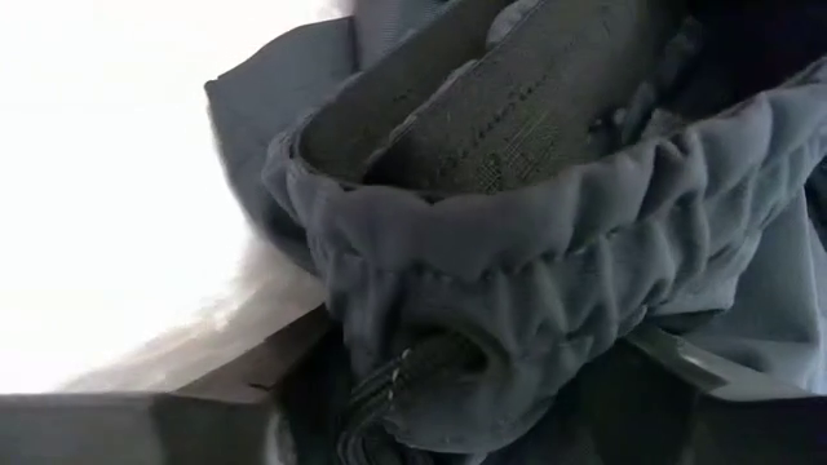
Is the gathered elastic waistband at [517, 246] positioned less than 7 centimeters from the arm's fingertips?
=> yes
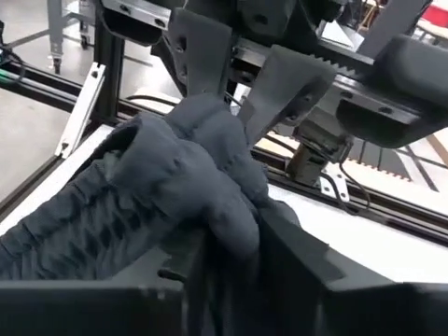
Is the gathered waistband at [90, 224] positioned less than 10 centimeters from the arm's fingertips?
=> yes
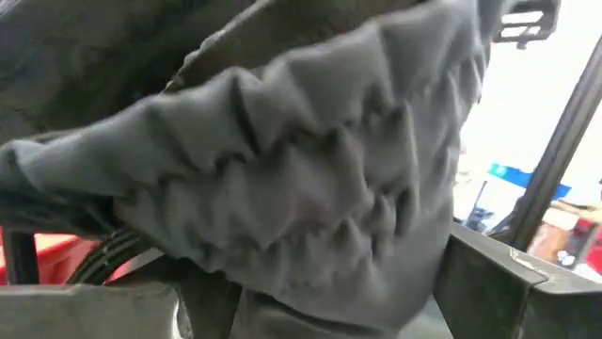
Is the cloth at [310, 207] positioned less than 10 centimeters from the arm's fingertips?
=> yes
